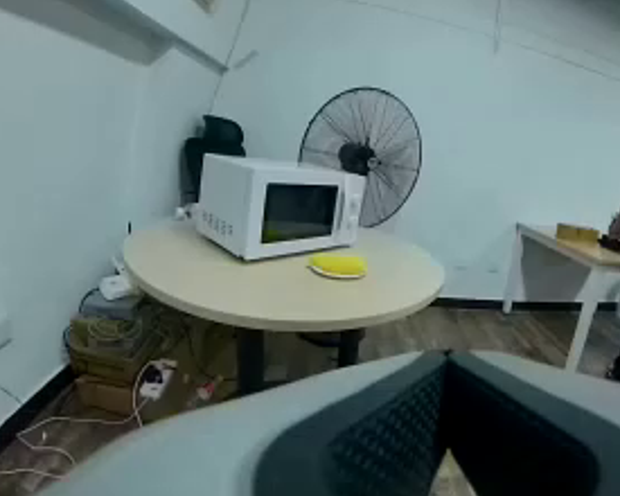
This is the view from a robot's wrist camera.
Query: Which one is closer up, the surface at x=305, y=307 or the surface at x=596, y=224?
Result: The surface at x=305, y=307
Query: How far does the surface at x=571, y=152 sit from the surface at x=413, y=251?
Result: Roughly 1.97 m
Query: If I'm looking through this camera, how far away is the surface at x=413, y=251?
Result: Roughly 1.27 m
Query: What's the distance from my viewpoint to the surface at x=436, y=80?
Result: Roughly 2.08 m
